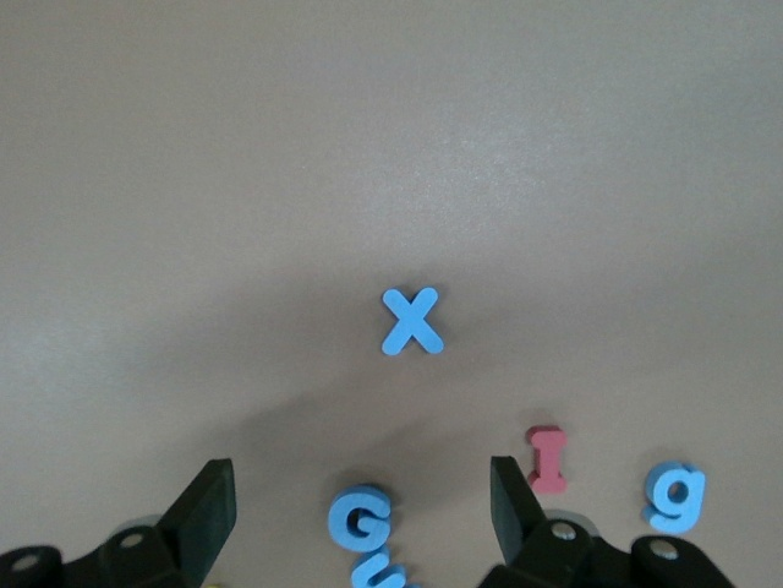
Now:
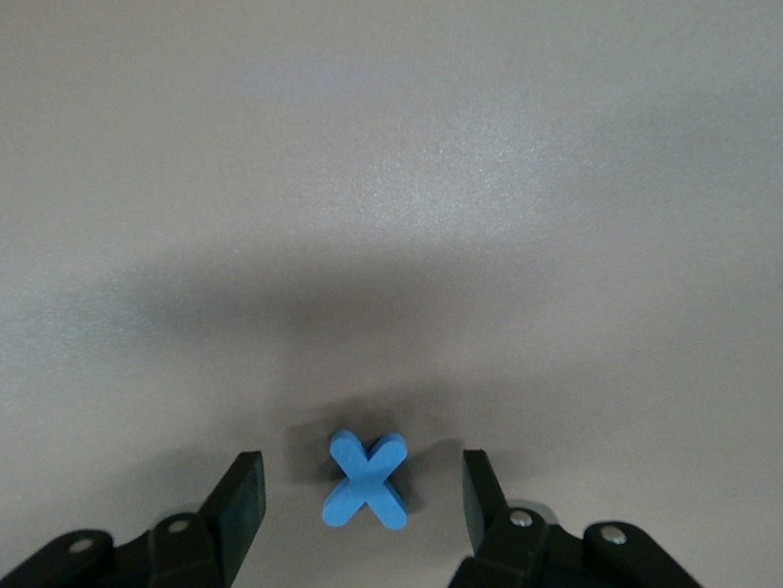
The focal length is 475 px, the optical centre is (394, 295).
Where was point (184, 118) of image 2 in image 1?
[256, 76]
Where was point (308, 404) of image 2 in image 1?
[363, 271]
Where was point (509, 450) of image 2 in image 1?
[513, 290]
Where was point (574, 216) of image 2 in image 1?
[540, 111]
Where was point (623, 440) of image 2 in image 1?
[597, 274]
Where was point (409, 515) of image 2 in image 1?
[444, 347]
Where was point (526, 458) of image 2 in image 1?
[526, 295]
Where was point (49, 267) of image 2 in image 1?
[174, 193]
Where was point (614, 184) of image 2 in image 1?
[567, 84]
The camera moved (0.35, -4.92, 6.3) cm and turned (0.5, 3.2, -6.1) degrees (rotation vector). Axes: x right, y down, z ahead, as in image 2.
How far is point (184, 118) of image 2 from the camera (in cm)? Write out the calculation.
In image 1: (256, 76)
Lens distortion: small
With the camera's turn undone = (256, 76) rotated by (-0.5, -3.2, 6.1) degrees = (252, 62)
Parallax in x = 252 - 184 = 68 px
Pixels from centre = 252 - 394 = -142 px
Depth = (focal length * move right - pixels from centre * move ahead) / parallax = (475 * 0.35 - (-142) * 6.3) / 68 = (166.25 - (-894.6)) / 68 = 1060.85 / 68 = 15.6 cm
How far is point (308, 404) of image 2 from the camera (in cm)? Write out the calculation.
In image 1: (363, 271)
Lens distortion: small
With the camera's turn undone = (363, 271) rotated by (-0.5, -3.2, 6.1) degrees = (339, 270)
Parallax in y = 270 - 404 = -134 px
Pixels from centre = 270 - 295 = -25 px
Depth = (focal length * move down - pixels from centre * move ahead) / parallax = (475 * (-4.92) - (-25) * 6.3) / (-134) = (-2337 - (-157.5)) / (-134) = -2179.5 / (-134) = 16.3 cm
